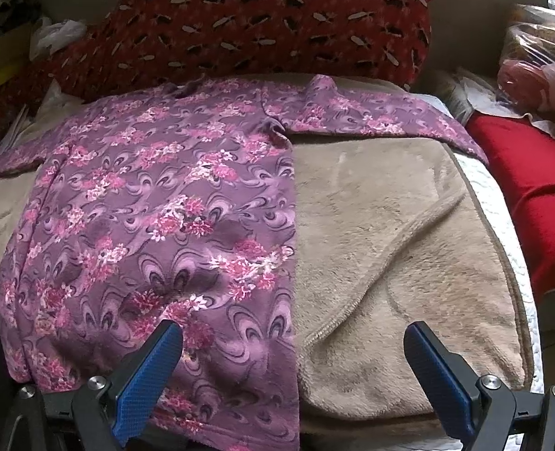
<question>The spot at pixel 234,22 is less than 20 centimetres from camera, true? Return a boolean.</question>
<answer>False</answer>
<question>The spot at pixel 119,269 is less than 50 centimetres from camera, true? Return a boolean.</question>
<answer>True</answer>
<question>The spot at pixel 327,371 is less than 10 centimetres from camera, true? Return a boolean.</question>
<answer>False</answer>
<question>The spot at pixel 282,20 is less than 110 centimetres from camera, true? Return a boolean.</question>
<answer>True</answer>
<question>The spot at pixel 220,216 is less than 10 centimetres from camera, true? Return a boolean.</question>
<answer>False</answer>
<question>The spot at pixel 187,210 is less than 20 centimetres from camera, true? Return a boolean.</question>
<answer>False</answer>
